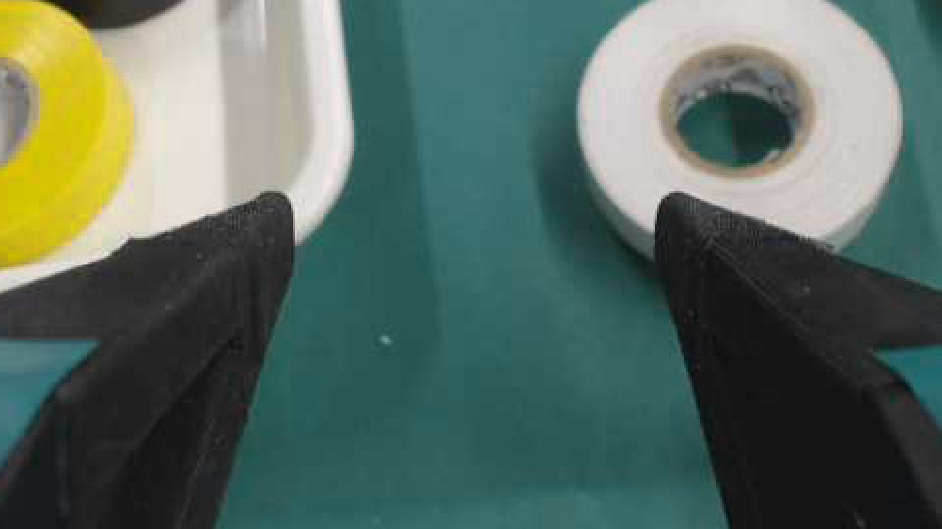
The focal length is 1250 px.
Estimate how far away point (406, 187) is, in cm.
32.7
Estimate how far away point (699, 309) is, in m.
0.142
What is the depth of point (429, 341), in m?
0.307
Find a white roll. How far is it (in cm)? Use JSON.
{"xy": [769, 40], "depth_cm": 31.0}
